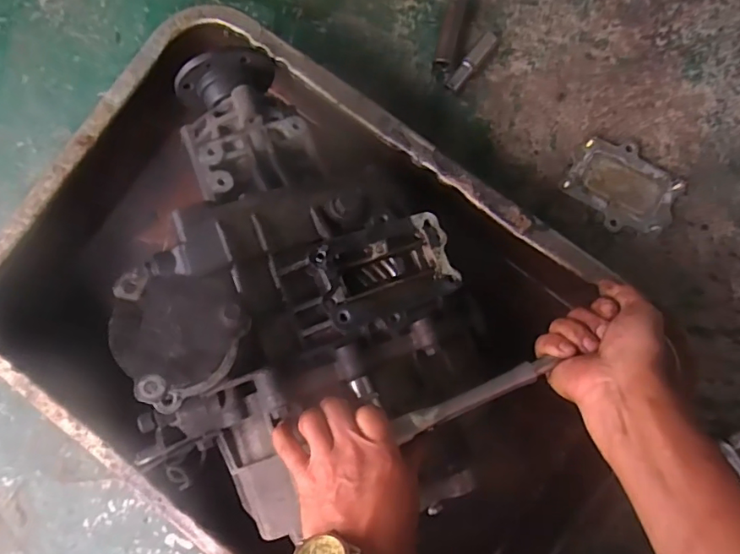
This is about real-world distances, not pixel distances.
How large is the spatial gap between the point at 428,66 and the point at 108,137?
364 millimetres

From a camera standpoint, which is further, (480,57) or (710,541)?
(480,57)

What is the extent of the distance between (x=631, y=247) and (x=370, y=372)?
34.9cm

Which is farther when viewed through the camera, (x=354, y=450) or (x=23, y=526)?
(x=23, y=526)

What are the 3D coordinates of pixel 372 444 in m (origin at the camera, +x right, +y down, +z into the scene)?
(0.002, 0.117, 0.362)

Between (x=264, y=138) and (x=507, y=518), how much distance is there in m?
0.47

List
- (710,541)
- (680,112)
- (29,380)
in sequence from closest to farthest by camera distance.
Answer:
(710,541) → (29,380) → (680,112)

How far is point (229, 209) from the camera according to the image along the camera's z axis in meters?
0.44

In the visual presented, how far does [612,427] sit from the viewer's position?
0.35 m

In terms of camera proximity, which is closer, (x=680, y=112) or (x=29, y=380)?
(x=29, y=380)

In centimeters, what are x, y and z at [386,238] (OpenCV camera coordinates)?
(1.4, -3.3, 44.4)

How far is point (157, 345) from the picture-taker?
342mm

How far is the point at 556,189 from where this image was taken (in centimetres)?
58.3

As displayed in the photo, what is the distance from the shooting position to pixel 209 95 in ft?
1.67

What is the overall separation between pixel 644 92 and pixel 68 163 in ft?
2.05

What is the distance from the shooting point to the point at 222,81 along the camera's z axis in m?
0.50

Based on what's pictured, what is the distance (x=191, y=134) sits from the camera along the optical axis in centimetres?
49.4

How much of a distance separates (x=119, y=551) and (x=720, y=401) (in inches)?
27.09

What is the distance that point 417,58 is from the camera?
612 mm

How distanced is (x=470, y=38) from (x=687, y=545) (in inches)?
21.18

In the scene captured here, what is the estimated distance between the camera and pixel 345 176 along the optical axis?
19.51 inches

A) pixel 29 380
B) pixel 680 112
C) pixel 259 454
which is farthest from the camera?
pixel 680 112

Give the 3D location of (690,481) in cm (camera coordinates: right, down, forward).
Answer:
(18.2, 11.7, 29.5)
